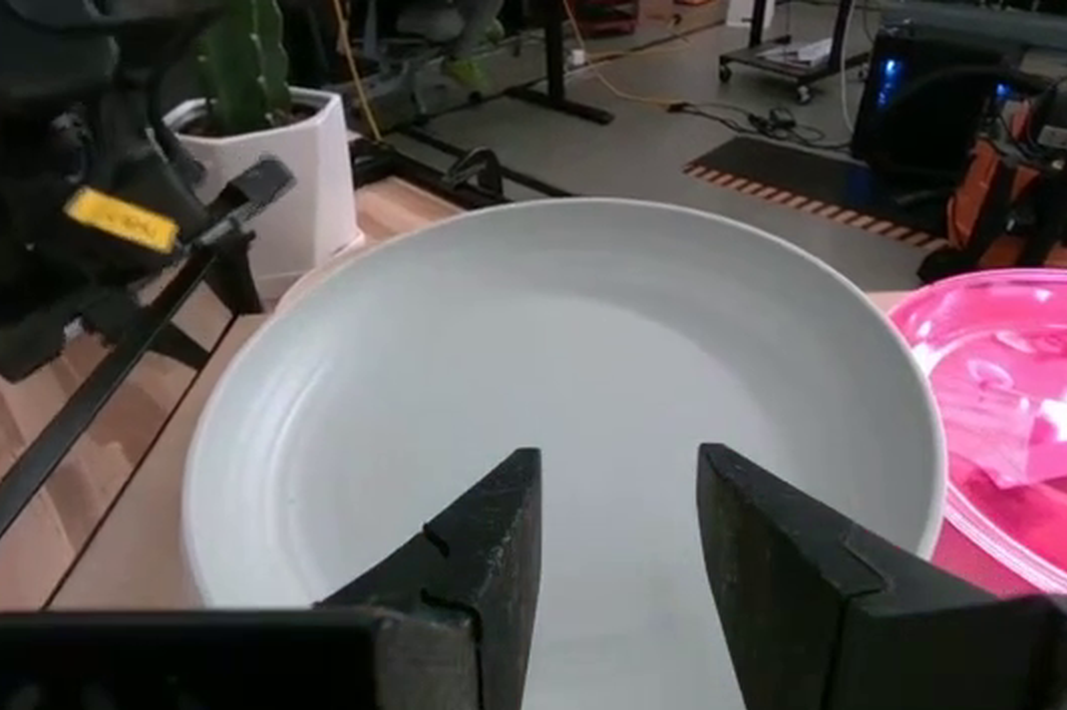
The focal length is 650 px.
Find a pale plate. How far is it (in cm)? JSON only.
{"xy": [568, 382], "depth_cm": 21.0}
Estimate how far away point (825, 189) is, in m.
2.692
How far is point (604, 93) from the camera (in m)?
3.731
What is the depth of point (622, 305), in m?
0.228
